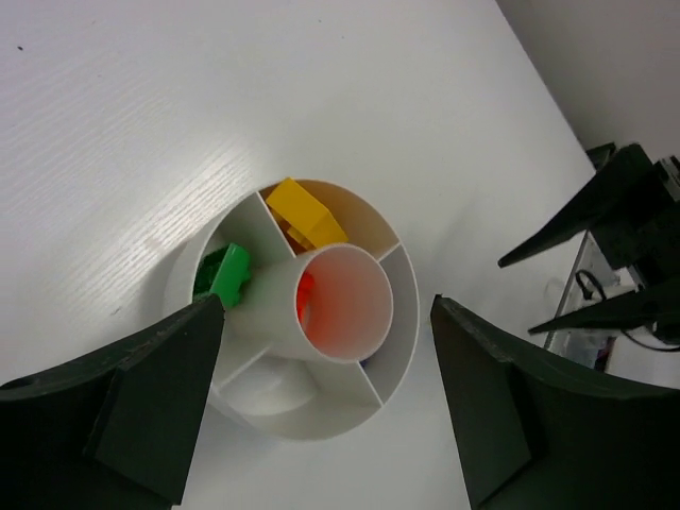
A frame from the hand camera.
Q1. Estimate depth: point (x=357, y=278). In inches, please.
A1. Roughly 9.7 inches

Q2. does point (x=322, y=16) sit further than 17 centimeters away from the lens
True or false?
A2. True

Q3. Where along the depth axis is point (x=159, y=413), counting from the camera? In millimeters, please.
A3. Roughly 100 millimeters

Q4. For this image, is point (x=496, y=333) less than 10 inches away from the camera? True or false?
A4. True

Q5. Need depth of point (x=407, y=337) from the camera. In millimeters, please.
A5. Roughly 275 millimeters

